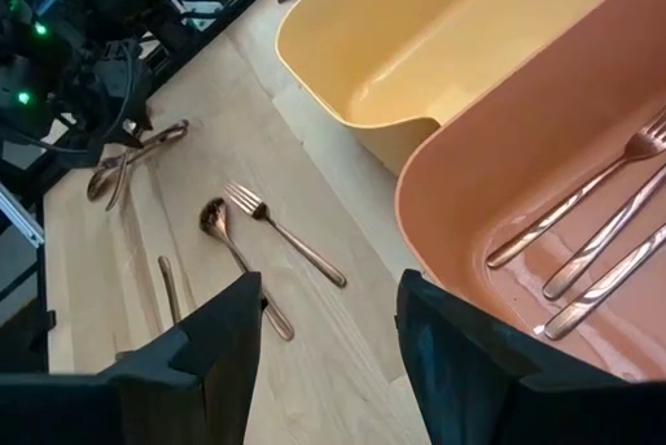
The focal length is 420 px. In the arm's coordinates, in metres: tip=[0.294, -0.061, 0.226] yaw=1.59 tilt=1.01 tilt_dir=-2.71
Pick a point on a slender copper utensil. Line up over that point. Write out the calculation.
Slender copper utensil: at (656, 138)
Going straight down, the gripper lands at: (488, 389)
Offset right in the image ≈ 0.143 m
Offset up in the image ≈ 0.151 m
Image right, in the arm's axes = (cos(yaw), sin(yaw)) = (cos(1.59), sin(1.59)) = (-0.019, 1.000)
Image up, in the arm's axes = (-sin(yaw), cos(yaw)) = (-1.000, -0.019)
Move = offset right · image right + offset up · image up = 0.143 · (-0.019, 1.000) + 0.151 · (-1.000, -0.019) = (-0.154, 0.140) m
New position = tip + move = (0.294, -0.061) + (-0.154, 0.140) = (0.140, 0.079) m
Distance to move = √((-0.154)² + 0.140²) = 0.208 m
Lined up before moving (within 0.02 m)? 0.208 ≥ 0.02, so no
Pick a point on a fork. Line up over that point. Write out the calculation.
Fork: at (246, 200)
Going straight down, the gripper lands at: (488, 389)
Offset right in the image ≈ -0.207 m
Offset up in the image ≈ 0.209 m
Image right, in the arm's axes = (cos(yaw), sin(yaw)) = (cos(1.59), sin(1.59)) = (-0.019, 1.000)
Image up, in the arm's axes = (-sin(yaw), cos(yaw)) = (-1.000, -0.019)
Move = offset right · image right + offset up · image up = -0.207 · (-0.019, 1.000) + 0.209 · (-1.000, -0.019) = (-0.205, -0.211) m
New position = tip + move = (0.294, -0.061) + (-0.205, -0.211) = (0.089, -0.272) m
Distance to move = √((-0.205)² + (-0.211)²) = 0.294 m
Lined up before moving (within 0.02 m)? 0.294 ≥ 0.02, so no
